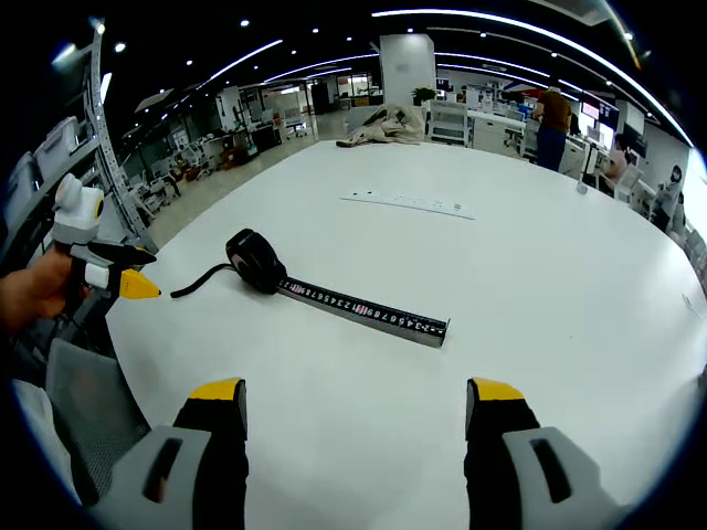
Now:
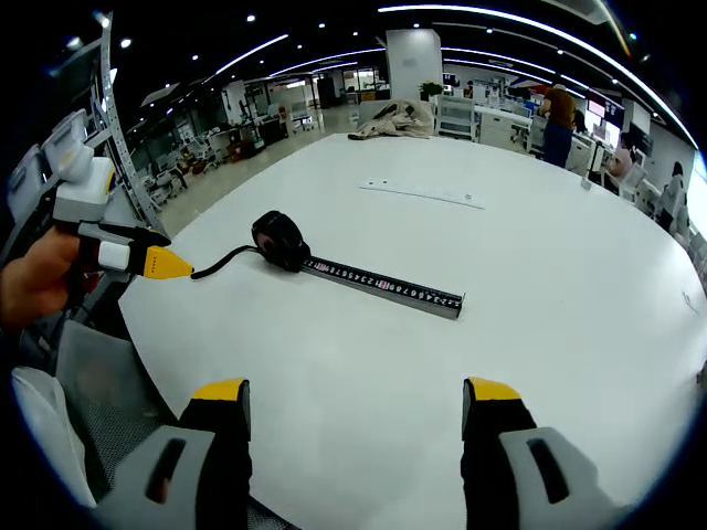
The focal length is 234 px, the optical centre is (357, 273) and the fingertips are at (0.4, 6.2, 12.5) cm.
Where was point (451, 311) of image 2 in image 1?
[434, 339]
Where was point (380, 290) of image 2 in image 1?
[358, 316]
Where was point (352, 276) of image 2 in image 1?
[329, 299]
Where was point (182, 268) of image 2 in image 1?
[152, 291]
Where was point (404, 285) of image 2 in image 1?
[383, 310]
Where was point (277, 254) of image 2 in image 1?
[251, 276]
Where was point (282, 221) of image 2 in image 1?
[254, 240]
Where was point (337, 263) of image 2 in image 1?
[313, 285]
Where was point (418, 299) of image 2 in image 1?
[398, 326]
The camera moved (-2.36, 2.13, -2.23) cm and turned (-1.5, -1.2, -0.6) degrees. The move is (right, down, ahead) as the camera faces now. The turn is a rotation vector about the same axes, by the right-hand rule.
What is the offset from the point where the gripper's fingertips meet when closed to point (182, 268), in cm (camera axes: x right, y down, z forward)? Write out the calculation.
Same point in image 1: (152, 291)
Lens distortion: too large to triangulate
Depth by eye ≈ 16.9 cm
Right of the camera ≈ -15.8 cm
Down from the camera ≈ -0.4 cm
Offset = (right, down, depth) - fingertips = (-15.8, -0.4, 16.9) - (0.4, 6.2, 12.5) = (-16.2, -6.6, 4.4) cm
If I closed now, would that point be between the fingertips? no
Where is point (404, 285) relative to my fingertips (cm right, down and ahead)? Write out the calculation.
Same point in image 1: (383, 310)
Lens distortion: small
Corrected for the turn = (383, 310) rotated by (1.5, 1.2, 0.6) degrees = (388, 304)
Parallax in y = 304 - 285 = 19 px
Pixels from centre = 304 - 273 = 31 px
Depth = (focal length * move down - pixels from centre * move ahead) / parallax = (234 * 2.13 - 31 * (-2.23)) / 19 = (498.42 - (-69.13)) / 19 = 567.55 / 19 = 29.9 cm
Right of the camera = (x - centre x) * depth / focal length = (404 - 357) * 29.9 / 234 = 6.0 cm
Down from the camera = (y - centre y) * depth / focal length = (285 - 273) * 29.9 / 234 = 1.5 cm
Offset = (right, down, depth) - fingertips = (6.0, 1.5, 29.9) - (0.4, 6.2, 12.5) = (5.6, -4.7, 17.4) cm
If I closed now, would that point be between the fingertips? no
